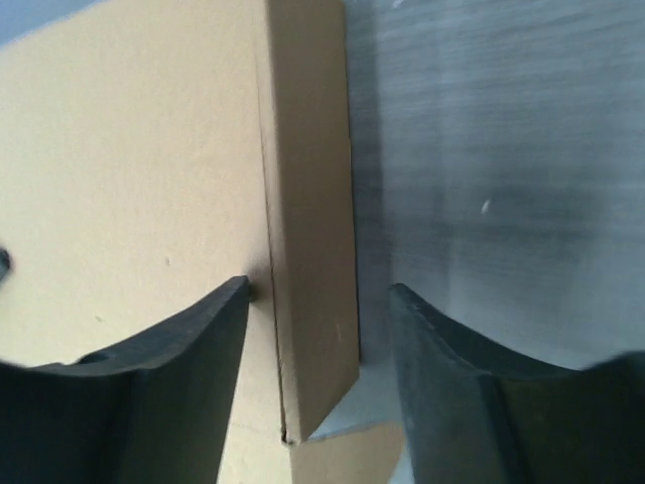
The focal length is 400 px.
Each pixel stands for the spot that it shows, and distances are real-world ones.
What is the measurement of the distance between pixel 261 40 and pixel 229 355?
10.2 cm

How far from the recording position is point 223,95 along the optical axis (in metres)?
0.14

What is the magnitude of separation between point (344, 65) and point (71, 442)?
16.9cm

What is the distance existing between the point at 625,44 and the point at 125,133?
18.6 centimetres

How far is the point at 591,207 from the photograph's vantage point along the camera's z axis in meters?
0.13

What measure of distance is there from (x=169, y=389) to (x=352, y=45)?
0.530 feet

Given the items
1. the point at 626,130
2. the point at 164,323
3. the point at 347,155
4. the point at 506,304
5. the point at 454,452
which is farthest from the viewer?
the point at 347,155

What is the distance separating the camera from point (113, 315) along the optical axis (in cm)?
19.1

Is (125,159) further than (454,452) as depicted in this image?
Yes

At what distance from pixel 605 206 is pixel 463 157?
5.2 cm

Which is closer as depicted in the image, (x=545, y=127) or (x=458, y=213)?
(x=545, y=127)

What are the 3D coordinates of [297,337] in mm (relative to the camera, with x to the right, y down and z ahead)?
(-10, 35, 146)

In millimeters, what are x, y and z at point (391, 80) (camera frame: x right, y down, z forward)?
(29, -70, 171)

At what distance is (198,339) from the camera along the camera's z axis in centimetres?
9.1

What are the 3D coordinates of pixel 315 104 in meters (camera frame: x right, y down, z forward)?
(-0.003, -0.053, 0.153)

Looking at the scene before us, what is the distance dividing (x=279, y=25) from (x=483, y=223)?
0.346 ft

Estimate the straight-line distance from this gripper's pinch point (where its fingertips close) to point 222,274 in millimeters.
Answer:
37

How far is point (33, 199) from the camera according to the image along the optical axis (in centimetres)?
21.6

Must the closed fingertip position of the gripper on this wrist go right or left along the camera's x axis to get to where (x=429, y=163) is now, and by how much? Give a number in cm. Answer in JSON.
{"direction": "right", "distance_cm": 4.7}

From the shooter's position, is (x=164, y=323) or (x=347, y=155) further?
(x=347, y=155)

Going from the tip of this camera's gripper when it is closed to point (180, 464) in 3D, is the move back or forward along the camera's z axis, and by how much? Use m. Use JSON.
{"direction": "back", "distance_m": 0.066}

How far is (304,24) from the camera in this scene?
0.486 ft

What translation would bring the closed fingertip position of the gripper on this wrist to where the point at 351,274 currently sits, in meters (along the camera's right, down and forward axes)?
(0.015, -0.003, 0.032)

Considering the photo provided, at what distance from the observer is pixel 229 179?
0.473 feet

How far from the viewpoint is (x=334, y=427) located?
0.23 metres

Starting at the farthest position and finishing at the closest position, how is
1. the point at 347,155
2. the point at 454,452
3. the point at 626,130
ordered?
the point at 347,155 > the point at 626,130 > the point at 454,452

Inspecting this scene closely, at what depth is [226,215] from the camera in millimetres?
147
